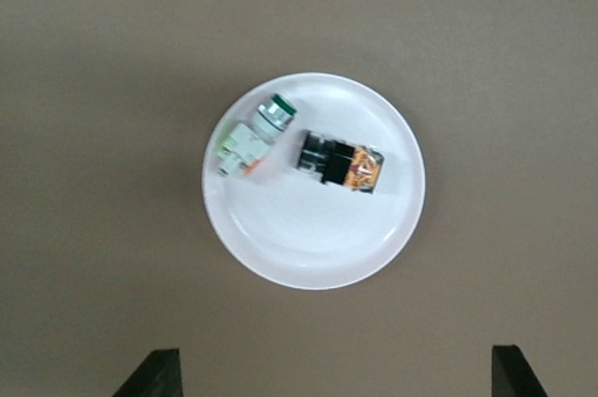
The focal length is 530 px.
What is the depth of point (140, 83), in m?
0.443
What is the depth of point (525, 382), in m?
0.125
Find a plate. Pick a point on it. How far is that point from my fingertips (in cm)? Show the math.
Where the fingertips would meet: pixel (336, 356), depth ≈ 16.4 cm
Plate: pixel (308, 234), depth ≈ 46.5 cm
Ahead = object depth - fingertip depth = 46.5 - 16.4 = 30.1 cm
Right of the fingertips ≈ -4.4 cm
Down from the fingertips ≈ 0.1 cm
Total distance = √(ahead² + right² + down²) = √(30.1² + (-4.4)² + 0.1²) = 30.4 cm
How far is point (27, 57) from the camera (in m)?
0.437
